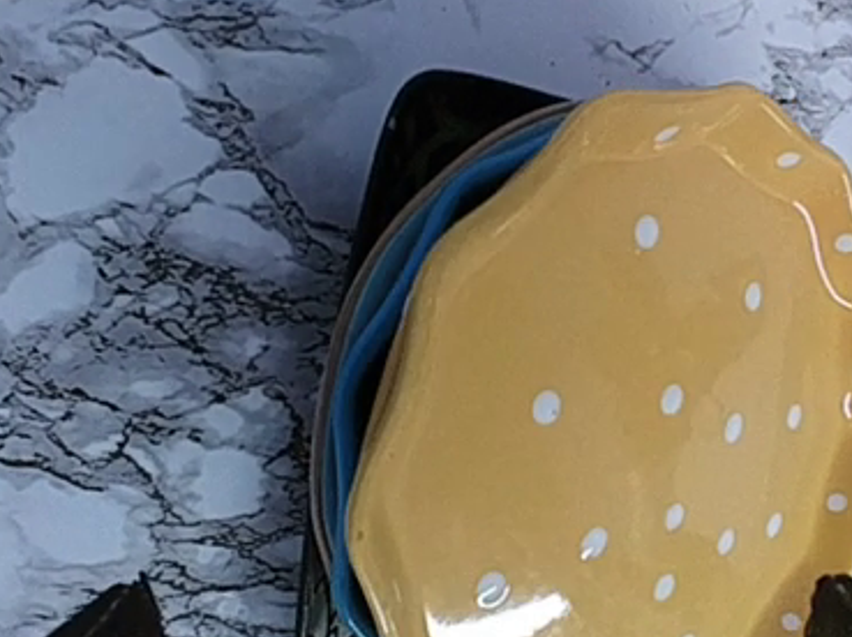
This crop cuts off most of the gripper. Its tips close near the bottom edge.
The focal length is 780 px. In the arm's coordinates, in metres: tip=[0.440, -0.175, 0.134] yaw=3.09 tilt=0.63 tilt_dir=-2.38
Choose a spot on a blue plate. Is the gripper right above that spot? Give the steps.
Blue plate: at (349, 411)
Spot straight below the gripper: (368, 527)
Error right in the image ≈ 0.004 m
Error up in the image ≈ 0.016 m
Image right, in the arm's axes = (cos(yaw), sin(yaw)) = (cos(3.09), sin(3.09)) = (-0.999, 0.052)
Image up, in the arm's axes = (-sin(yaw), cos(yaw)) = (-0.052, -0.999)
Move = error right × image right + error up × image up = 0.004 × (-0.999, 0.052) + 0.016 × (-0.052, -0.999) = (-0.005, -0.016) m
New position = tip + move = (0.440, -0.175) + (-0.005, -0.016) = (0.435, -0.191) m
Length of the move = √((-0.005)² + (-0.016)²) = 0.017 m
Lined up (within 0.02 m)? 0.017 < 0.02, so yes
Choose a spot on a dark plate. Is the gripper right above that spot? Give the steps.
Dark plate: at (442, 111)
Spot straight below the gripper: (368, 527)
Error right in the image ≈ 0.040 m
Error up in the image ≈ 0.087 m
Image right, in the arm's axes = (cos(yaw), sin(yaw)) = (cos(3.09), sin(3.09)) = (-0.999, 0.052)
Image up, in the arm's axes = (-sin(yaw), cos(yaw)) = (-0.052, -0.999)
Move = error right × image right + error up × image up = 0.040 × (-0.999, 0.052) + 0.087 × (-0.052, -0.999) = (-0.044, -0.085) m
New position = tip + move = (0.440, -0.175) + (-0.044, -0.085) = (0.396, -0.260) m
Length of the move = √((-0.044)² + (-0.085)²) = 0.096 m
Lined up (within 0.02 m)? 0.096 ≥ 0.02, so no
